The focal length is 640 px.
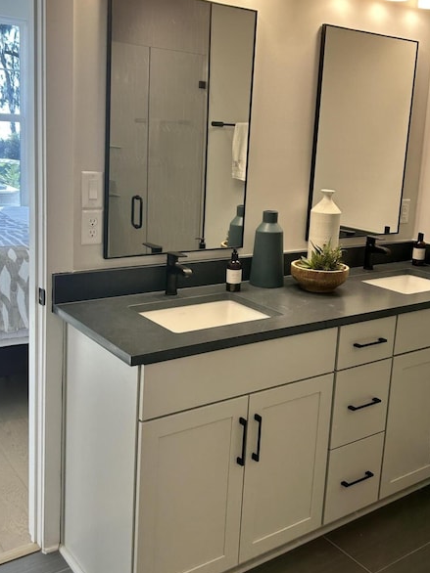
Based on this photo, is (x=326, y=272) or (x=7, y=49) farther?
(x=7, y=49)

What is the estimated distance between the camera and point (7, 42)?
5757mm

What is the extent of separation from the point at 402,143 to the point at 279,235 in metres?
0.91

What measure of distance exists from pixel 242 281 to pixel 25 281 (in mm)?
1314

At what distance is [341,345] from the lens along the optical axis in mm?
2111

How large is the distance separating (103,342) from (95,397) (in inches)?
8.9

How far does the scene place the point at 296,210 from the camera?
258 centimetres

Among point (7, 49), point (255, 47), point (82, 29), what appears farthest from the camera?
point (7, 49)

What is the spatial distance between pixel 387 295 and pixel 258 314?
1.78 ft

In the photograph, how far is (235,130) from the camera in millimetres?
2314

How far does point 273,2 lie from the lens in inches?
90.7

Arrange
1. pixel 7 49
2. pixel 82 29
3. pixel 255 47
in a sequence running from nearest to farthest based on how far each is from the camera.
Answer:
pixel 82 29
pixel 255 47
pixel 7 49

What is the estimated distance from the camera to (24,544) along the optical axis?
2.28 metres

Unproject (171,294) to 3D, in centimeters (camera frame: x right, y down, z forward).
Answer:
(-15, 3, 222)

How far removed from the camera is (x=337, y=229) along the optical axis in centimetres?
249

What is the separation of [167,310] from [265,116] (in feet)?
2.77

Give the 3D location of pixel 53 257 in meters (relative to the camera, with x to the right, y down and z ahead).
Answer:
(-0.51, -0.09, 2.03)

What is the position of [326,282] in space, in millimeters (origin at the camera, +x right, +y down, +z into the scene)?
(406, -17, 2325)

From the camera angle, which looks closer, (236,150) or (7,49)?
(236,150)

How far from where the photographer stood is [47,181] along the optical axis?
1.95 m

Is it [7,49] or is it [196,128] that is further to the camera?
[7,49]

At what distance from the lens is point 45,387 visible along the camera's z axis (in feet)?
6.92

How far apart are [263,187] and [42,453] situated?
124 centimetres
